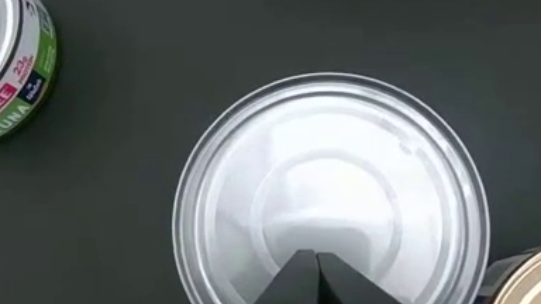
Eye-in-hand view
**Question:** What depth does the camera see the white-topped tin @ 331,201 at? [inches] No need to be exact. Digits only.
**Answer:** 5

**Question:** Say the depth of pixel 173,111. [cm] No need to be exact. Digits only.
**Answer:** 21

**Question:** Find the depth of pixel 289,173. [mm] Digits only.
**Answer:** 124

